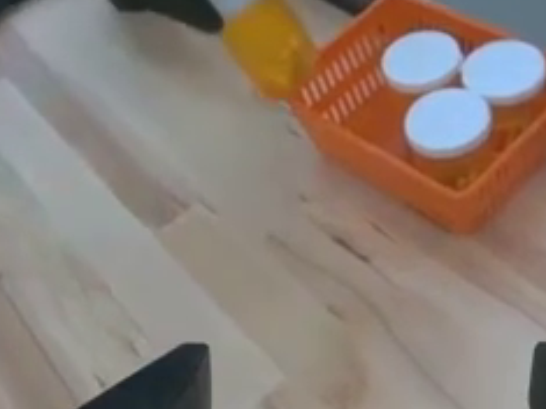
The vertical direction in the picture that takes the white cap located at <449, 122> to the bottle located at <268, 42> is up.
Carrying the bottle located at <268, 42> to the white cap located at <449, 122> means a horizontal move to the right in the frame.
